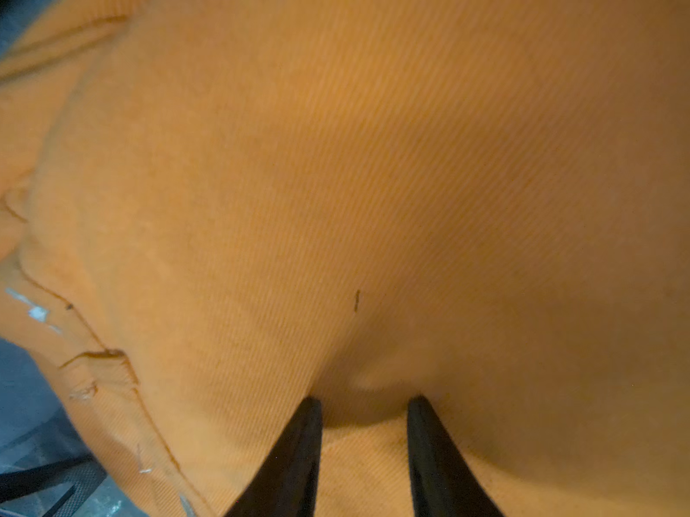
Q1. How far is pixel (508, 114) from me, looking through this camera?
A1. 2.4 inches

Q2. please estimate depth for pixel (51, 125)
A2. 3.2 inches

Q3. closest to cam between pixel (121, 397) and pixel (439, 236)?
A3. pixel (439, 236)

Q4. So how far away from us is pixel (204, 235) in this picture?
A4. 3.3 inches

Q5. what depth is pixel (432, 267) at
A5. 3.1 inches

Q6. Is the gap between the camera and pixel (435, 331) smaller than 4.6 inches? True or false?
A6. true

